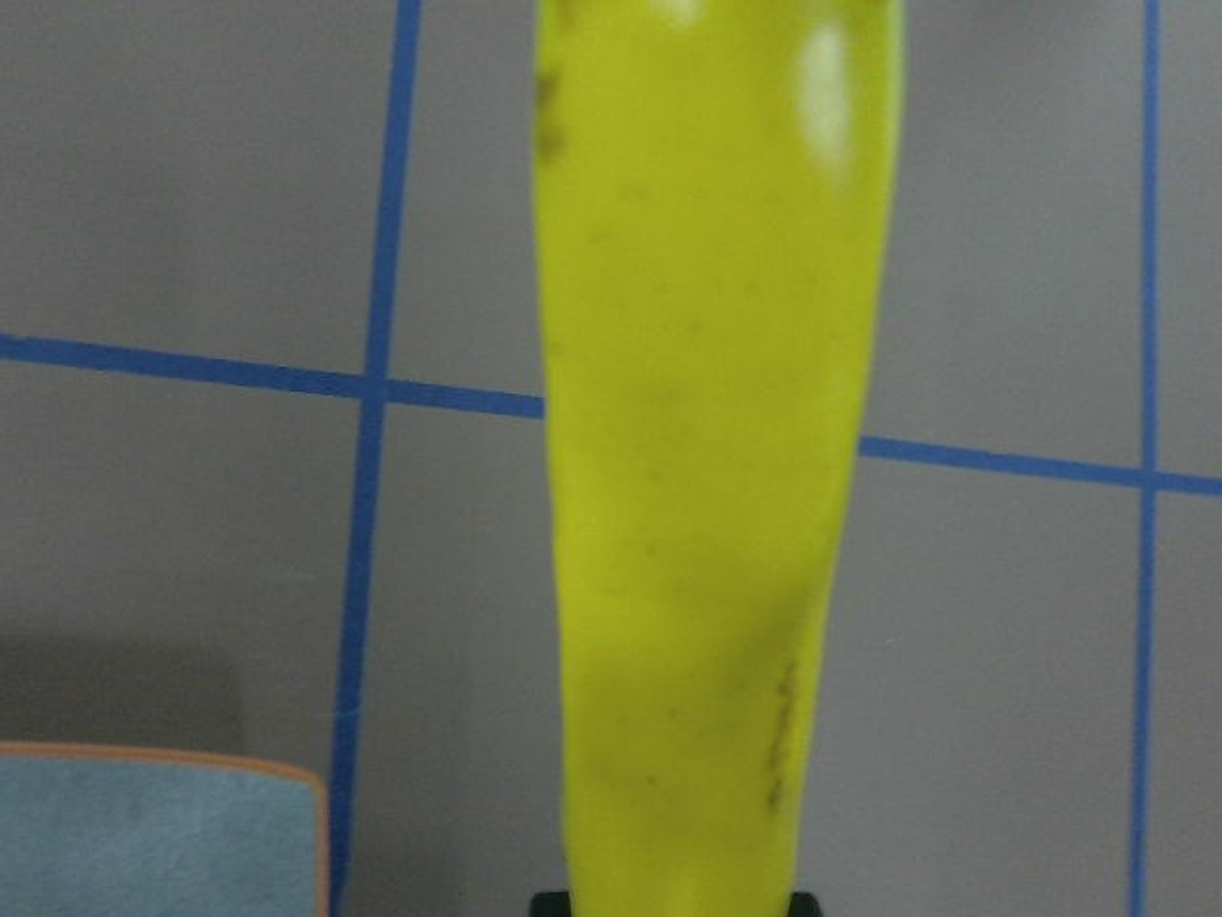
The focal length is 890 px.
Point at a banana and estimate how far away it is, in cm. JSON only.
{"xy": [715, 134], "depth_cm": 10.2}
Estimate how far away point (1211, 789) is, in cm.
48.0
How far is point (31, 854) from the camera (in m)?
0.286
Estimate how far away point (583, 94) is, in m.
0.104
